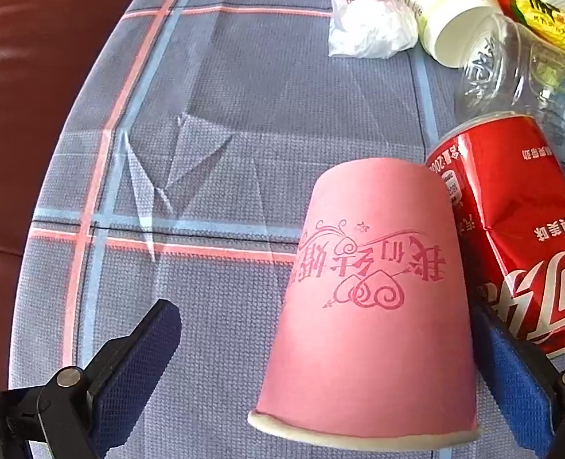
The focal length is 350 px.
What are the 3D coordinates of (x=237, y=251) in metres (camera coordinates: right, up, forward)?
(-0.020, -0.010, 0.153)

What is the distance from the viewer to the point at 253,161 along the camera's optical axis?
0.166 meters

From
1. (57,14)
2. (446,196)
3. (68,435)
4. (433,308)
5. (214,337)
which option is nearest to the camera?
(68,435)

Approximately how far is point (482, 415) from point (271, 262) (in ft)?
0.396

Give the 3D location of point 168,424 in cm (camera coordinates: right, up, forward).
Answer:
(-5.0, -8.4, 13.0)

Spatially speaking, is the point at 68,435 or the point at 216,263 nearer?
the point at 68,435

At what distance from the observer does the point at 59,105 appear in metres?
0.225

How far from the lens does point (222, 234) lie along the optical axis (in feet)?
0.510

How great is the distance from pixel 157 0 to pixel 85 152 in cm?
13.4

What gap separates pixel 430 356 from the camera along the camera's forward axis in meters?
0.080

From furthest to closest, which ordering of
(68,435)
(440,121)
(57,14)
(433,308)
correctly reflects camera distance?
(57,14), (440,121), (433,308), (68,435)

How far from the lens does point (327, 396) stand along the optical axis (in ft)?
0.257

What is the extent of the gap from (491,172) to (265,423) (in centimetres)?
11.0

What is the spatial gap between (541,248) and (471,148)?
0.046 metres

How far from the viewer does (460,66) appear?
18.4 cm

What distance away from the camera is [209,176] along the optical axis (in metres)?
0.164

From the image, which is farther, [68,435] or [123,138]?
[123,138]

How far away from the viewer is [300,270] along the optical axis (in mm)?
107

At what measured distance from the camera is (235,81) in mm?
182

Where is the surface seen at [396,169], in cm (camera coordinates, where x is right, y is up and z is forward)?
(3.6, 1.9, 10.8)

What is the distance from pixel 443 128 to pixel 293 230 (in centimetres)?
9.9

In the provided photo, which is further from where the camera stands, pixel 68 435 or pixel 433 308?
pixel 433 308

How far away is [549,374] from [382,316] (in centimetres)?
4.7
